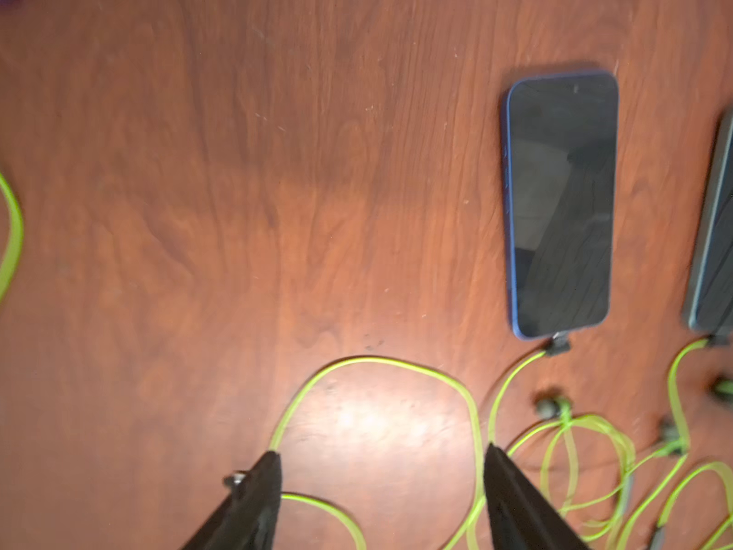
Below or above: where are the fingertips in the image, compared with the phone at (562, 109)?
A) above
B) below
B)

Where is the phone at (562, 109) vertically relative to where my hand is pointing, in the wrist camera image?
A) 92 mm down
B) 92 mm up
B)

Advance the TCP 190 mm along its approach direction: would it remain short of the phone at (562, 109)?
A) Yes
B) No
B)

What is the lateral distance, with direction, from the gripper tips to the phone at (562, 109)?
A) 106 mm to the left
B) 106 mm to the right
B)

